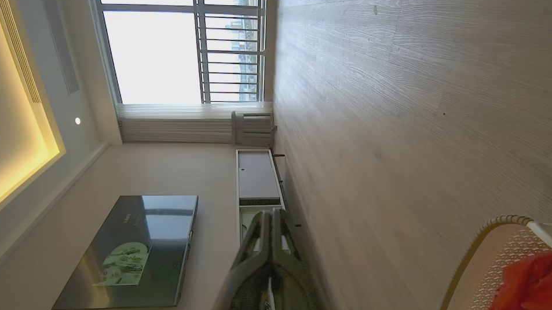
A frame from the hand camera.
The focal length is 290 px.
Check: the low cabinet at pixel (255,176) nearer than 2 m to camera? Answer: Nope
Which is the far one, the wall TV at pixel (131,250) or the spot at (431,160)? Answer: The wall TV at pixel (131,250)
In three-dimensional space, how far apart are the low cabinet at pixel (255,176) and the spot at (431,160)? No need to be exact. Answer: Approximately 1.8 m
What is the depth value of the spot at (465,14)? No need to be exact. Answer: Approximately 0.6 m
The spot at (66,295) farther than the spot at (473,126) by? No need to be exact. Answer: Approximately 1.1 m
